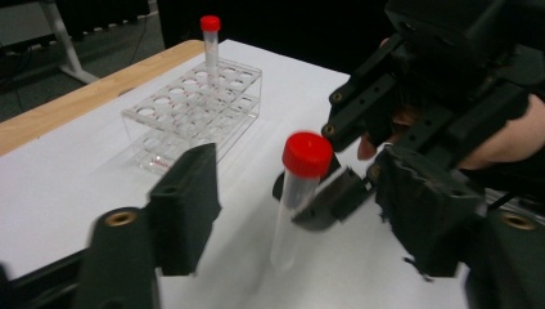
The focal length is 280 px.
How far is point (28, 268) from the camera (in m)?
0.225
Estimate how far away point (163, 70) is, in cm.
52.3
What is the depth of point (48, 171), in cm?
29.9
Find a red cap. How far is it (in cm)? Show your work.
Location: (307, 156)
Edge pixels: (285, 147), (329, 162)
Apparent size = √((329 - 285)² + (162 - 147)²) = 46 px
Real size ≈ 2.0 cm
Depth = focal length × real size / apparent size = 280 × 2.0 / 46 = 12.2 cm
